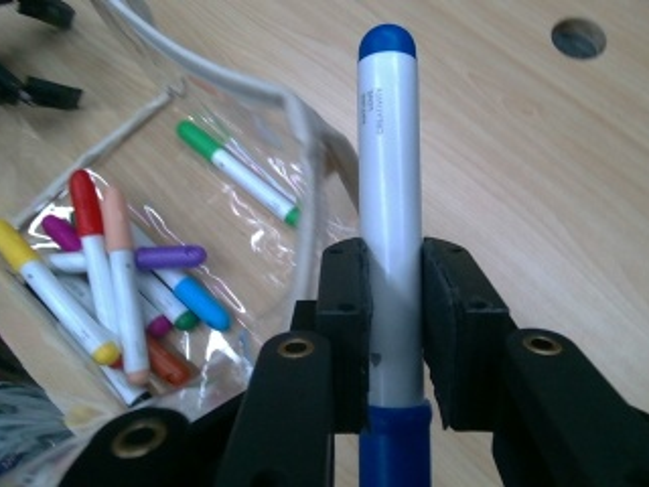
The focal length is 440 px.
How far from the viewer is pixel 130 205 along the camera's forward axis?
36.1 centimetres

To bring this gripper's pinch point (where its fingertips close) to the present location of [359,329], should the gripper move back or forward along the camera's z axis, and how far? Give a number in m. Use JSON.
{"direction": "back", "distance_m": 0.038}

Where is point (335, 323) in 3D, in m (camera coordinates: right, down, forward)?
(0.002, 0.013, 0.074)

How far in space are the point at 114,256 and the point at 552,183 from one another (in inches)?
12.91

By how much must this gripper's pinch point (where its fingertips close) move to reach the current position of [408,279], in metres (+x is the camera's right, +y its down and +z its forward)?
(0.003, 0.002, -0.011)

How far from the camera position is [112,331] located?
29.4 centimetres

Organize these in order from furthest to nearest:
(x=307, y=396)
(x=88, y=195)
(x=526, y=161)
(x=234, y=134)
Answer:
1. (x=234, y=134)
2. (x=526, y=161)
3. (x=88, y=195)
4. (x=307, y=396)

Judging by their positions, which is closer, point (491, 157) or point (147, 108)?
point (491, 157)

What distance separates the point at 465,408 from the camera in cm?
7.5

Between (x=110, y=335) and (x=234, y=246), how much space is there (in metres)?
0.103

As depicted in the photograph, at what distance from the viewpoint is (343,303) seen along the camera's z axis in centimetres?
7.6

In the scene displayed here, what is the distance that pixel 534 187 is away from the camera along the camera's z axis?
34.1 cm

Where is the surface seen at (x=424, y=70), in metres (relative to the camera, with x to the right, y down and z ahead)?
(0.090, -0.154, 0.386)

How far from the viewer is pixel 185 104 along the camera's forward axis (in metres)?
0.390

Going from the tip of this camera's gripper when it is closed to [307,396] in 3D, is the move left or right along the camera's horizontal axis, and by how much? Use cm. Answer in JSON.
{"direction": "left", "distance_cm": 1.9}

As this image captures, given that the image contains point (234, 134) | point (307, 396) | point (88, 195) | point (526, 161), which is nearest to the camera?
point (307, 396)

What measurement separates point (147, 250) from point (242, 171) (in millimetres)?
91

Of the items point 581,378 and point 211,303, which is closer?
point 581,378

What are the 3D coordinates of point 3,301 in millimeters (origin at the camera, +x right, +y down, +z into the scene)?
(-238, 43, 343)

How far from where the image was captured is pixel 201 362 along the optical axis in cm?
31.5

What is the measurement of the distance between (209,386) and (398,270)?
246 millimetres

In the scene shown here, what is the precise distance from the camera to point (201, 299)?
1.030ft

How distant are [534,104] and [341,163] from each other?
273 mm

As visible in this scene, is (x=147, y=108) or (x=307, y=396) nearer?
(x=307, y=396)

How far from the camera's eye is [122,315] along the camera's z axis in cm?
29.4

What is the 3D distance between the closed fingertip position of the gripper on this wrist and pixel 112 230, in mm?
247

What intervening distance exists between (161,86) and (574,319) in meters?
0.389
